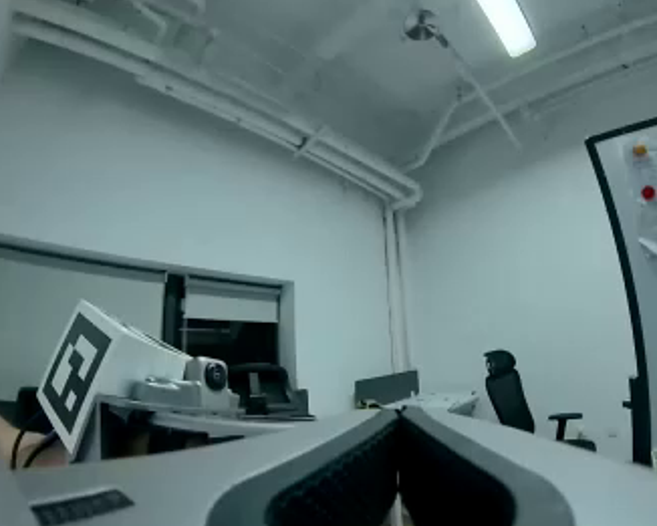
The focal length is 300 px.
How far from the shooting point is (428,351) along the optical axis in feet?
9.283

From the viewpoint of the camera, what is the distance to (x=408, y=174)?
11.035ft

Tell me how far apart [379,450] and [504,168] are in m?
3.091

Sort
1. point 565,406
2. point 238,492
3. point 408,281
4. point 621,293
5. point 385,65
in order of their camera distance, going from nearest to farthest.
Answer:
point 238,492
point 621,293
point 565,406
point 385,65
point 408,281

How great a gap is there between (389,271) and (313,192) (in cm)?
110.5

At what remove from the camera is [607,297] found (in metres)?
1.688

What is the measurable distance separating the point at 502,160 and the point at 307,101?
1979 mm

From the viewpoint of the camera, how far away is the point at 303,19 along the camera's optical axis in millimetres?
2006

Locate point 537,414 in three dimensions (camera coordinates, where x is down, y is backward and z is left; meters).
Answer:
(1.286, -1.967, -1.648)

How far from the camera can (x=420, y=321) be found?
9.723 ft

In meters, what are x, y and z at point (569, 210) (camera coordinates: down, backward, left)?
(-0.450, -2.005, -1.980)

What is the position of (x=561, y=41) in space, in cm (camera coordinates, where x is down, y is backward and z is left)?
(-199.5, -178.5, -190.9)

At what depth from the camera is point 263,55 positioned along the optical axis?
232.0cm

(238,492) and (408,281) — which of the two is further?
(408,281)

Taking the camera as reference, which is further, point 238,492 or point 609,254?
point 609,254

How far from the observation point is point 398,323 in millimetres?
2933

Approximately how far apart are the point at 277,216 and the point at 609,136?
2.224 m

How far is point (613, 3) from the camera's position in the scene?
1272 mm

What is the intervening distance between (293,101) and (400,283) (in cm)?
205.7

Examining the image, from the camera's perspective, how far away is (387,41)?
2146mm

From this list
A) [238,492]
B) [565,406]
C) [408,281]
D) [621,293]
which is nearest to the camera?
[238,492]

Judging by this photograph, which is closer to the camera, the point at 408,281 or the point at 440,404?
the point at 440,404

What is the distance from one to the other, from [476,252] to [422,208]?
0.844 metres
